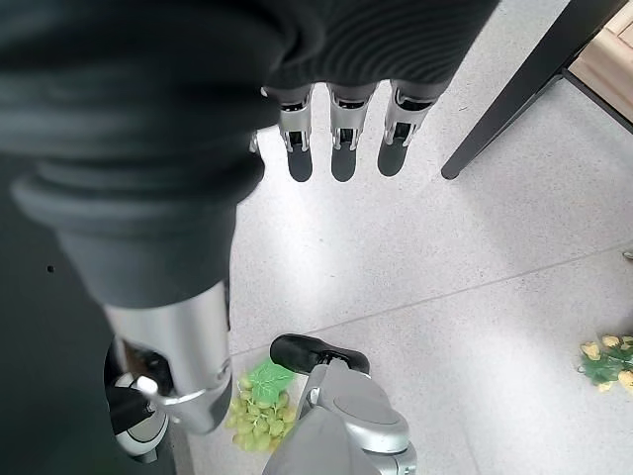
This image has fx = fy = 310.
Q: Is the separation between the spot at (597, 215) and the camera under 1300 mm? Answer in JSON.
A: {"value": true}
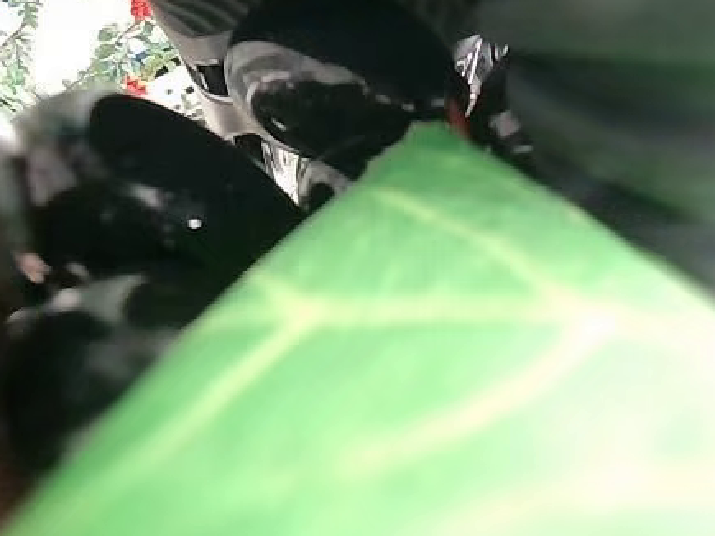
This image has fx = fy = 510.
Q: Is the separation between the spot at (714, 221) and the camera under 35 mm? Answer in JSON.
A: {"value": false}
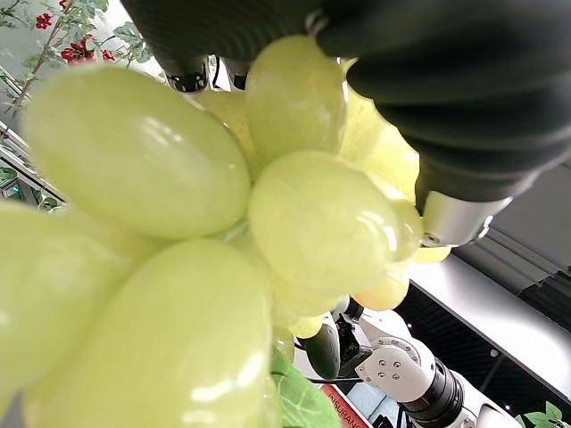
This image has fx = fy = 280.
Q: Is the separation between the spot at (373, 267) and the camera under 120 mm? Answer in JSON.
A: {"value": true}
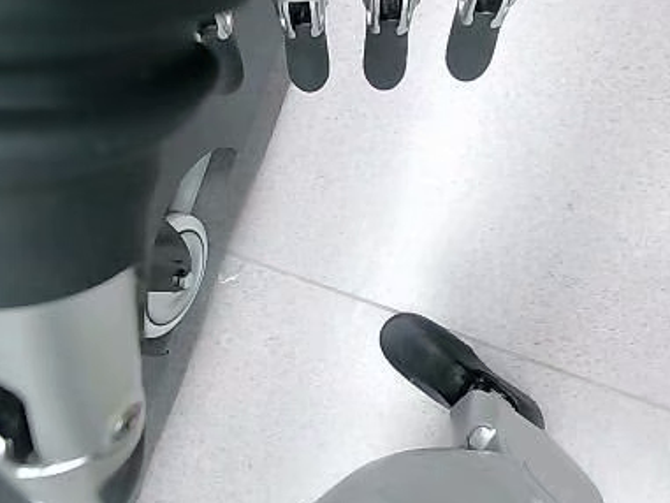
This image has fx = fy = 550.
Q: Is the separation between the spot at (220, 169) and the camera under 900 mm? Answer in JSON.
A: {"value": true}
